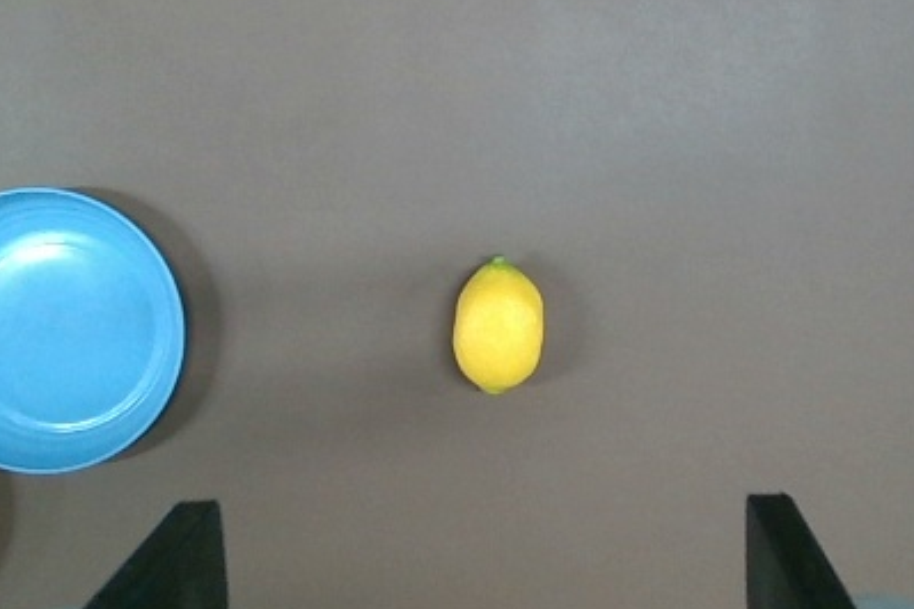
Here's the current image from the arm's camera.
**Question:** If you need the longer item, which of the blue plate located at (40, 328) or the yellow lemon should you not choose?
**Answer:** the yellow lemon

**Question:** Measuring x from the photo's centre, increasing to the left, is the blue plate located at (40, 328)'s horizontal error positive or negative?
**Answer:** positive

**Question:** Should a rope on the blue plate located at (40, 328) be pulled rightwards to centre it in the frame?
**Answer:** yes

